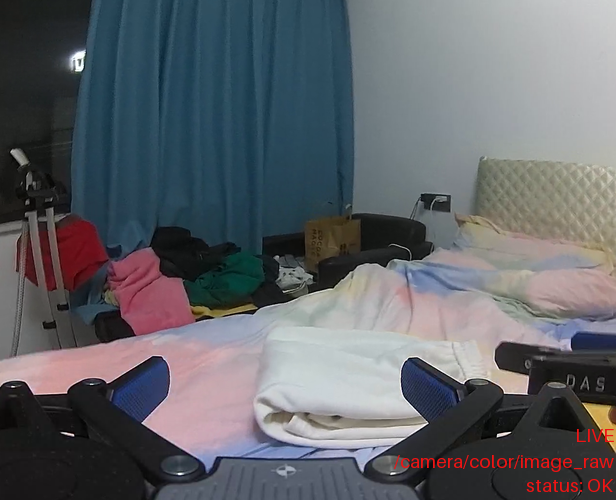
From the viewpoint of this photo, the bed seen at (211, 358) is 0.66 m away.
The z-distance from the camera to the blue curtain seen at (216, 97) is 1.75 m.
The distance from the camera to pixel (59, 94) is 1.41 m.
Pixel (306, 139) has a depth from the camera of 2.09 m.
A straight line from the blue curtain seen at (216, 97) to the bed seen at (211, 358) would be 1.52 m long.
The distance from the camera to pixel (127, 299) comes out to 1.32 m.
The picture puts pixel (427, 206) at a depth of 1.84 m.
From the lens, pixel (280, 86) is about 1.95 m away.
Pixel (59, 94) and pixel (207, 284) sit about 1.29 m from each other.
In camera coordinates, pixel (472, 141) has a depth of 1.60 m.
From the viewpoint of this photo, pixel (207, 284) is 1.42 m away.
